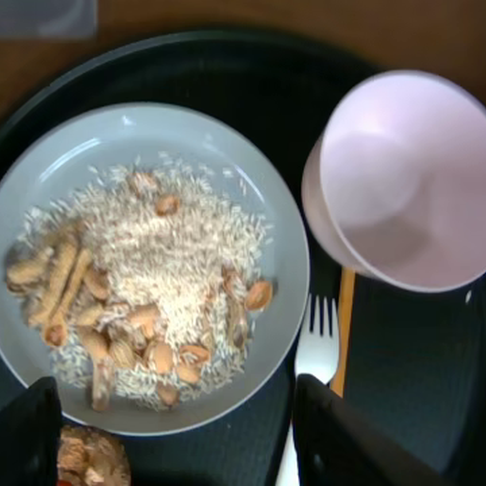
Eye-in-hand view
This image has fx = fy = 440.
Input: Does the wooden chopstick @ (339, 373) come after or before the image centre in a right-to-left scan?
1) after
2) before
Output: 2)
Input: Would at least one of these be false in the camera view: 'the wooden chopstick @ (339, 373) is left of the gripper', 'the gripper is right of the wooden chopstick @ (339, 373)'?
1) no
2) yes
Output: 2)
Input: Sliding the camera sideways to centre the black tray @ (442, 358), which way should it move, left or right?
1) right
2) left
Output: 1)
